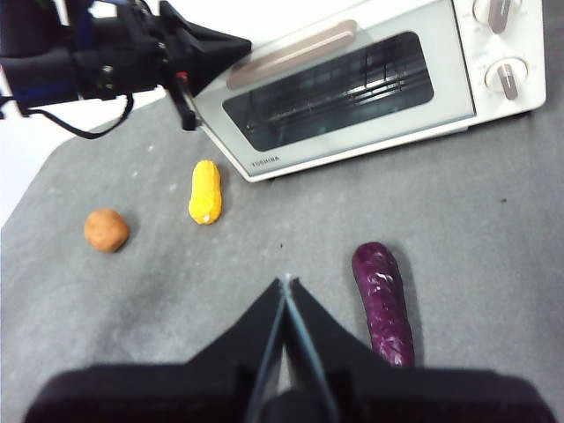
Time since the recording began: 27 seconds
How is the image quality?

Fairly clear, with the near gripper blurred

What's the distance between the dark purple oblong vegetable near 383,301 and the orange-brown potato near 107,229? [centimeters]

45.9 centimetres.

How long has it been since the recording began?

It has been 27 seconds since the recording began.

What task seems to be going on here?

Possibly a robot operating a toaster oven

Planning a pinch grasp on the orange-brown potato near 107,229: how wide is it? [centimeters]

7.3 centimetres.

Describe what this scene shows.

A white toaster oven with a dark glass window and silver knobs sits on a grey surface. In front of it lie a yellow oblong item, a round orange-brown item and a long dark purple one. A black robot arm with a gripper is next to the oven, and a dark gripper shows at the bottom of the view.

